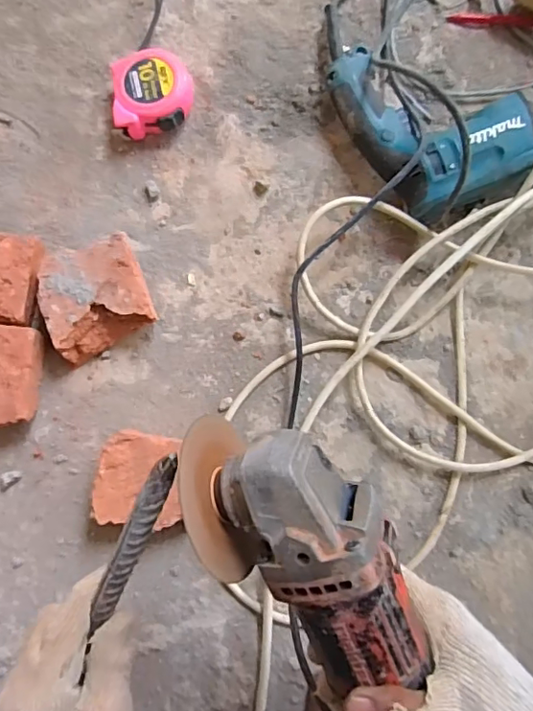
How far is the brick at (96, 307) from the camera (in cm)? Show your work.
Opposite edges: (59, 249), (97, 356)
Physical size: about 12.3 cm
Apparent size = sqrt((97 - 59)^2 + (356 - 249)^2) = 114 px
Focal length: about 550 px
Distance from the camera = focal length * physical size / apparent size = 550 * 12.3 / 114 = 59.3 cm
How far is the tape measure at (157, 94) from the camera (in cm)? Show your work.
Opposite edges: (144, 49), (144, 139)
Physical size: about 10.3 cm
Apparent size = 139 - 49 = 90 px
Distance from the camera = focal length * physical size / apparent size = 550 * 10.3 / 90 = 62.9 cm
